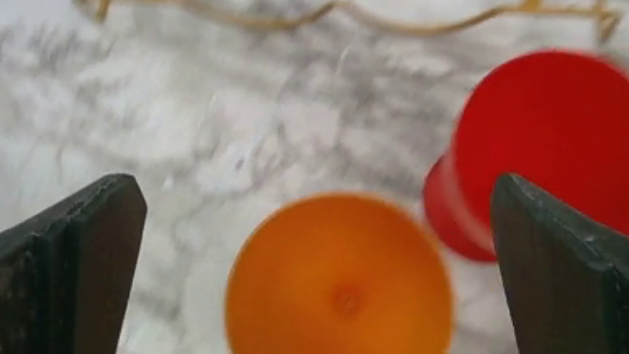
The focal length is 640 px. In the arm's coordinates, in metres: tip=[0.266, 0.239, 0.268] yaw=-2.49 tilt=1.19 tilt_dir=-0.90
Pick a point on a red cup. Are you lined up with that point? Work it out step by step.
Red cup: at (564, 120)
Where the gripper would land if lowered straight down: (332, 237)
Offset right in the picture ~ 0.097 m
Offset up in the picture ~ 0.052 m
Picture right, in the arm's axes = (cos(yaw), sin(yaw)) = (cos(-2.49), sin(-2.49)) = (-0.795, -0.606)
Picture up, in the arm's axes = (-sin(yaw), cos(yaw)) = (0.606, -0.795)
Move = offset right * picture right + offset up * picture up = 0.097 * (-0.795, -0.606) + 0.052 * (0.606, -0.795) = (-0.046, -0.100) m
Target = tip + move = (0.266, 0.239) + (-0.046, -0.100) = (0.220, 0.139) m
Distance to move = sqrt((-0.046)**2 + (-0.100)**2) = 0.110 m
Lined up (within 0.02 m)? 0.110 >= 0.02, so no
